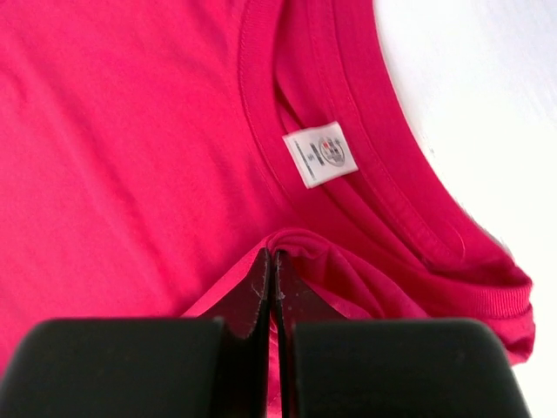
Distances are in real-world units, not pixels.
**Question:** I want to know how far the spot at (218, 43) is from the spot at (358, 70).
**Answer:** 0.072 m

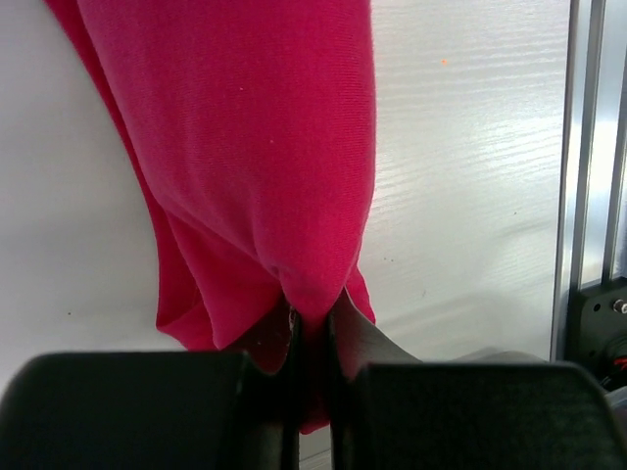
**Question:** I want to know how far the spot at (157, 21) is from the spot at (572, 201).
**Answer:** 0.263 m

